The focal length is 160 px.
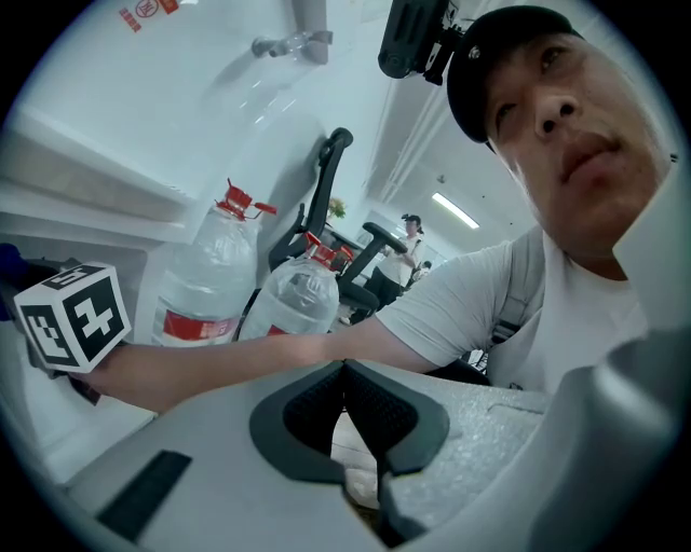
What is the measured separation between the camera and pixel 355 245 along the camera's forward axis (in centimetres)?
127.4

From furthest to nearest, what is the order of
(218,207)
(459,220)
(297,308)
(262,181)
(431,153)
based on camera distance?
(459,220) → (431,153) → (262,181) → (297,308) → (218,207)

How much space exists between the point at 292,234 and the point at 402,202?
396.1cm

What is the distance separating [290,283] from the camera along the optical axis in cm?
42.8

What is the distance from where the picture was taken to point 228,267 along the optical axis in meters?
0.28

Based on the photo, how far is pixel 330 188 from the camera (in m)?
0.66

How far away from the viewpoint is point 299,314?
436 mm

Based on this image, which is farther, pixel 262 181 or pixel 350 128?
pixel 350 128

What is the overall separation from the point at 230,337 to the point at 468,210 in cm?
431.7

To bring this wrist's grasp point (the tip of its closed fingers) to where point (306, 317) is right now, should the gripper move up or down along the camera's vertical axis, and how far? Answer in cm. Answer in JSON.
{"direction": "down", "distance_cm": 6.5}

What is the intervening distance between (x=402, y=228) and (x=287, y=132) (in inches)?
157.83

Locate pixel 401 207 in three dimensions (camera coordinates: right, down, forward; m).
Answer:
(1.512, -1.872, 4.144)

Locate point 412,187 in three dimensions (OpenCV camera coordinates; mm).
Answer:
(1499, -1988, 3230)

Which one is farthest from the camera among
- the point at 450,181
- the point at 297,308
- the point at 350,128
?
the point at 450,181

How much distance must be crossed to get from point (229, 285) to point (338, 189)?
1.60 metres

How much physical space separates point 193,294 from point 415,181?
3894mm

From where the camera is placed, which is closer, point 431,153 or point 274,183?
point 274,183

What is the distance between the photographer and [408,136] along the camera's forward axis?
1.91m

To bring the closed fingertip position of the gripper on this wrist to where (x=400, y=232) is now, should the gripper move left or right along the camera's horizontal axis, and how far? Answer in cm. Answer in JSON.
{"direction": "right", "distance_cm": 142.0}

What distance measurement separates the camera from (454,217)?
3.41 metres

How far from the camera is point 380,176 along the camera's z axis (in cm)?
313.9

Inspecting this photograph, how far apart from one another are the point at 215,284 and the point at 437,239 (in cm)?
479.5

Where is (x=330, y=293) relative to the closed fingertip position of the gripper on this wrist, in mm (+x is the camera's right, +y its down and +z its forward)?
(-54, 2, 385)

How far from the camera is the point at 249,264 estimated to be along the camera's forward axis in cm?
33.7

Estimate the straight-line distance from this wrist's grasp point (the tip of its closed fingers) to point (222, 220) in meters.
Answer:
0.35

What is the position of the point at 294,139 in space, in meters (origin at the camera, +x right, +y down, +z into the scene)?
(-0.234, -0.618, 0.593)

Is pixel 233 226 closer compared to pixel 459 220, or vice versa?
pixel 233 226
